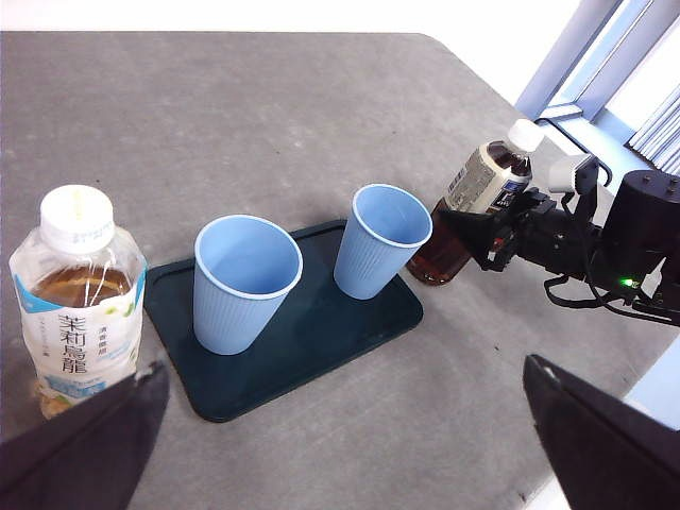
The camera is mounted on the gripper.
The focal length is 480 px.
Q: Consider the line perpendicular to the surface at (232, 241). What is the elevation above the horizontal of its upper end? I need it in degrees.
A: 11
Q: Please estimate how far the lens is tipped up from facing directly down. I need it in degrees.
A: 45
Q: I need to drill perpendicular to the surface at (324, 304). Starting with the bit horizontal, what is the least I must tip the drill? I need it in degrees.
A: 89
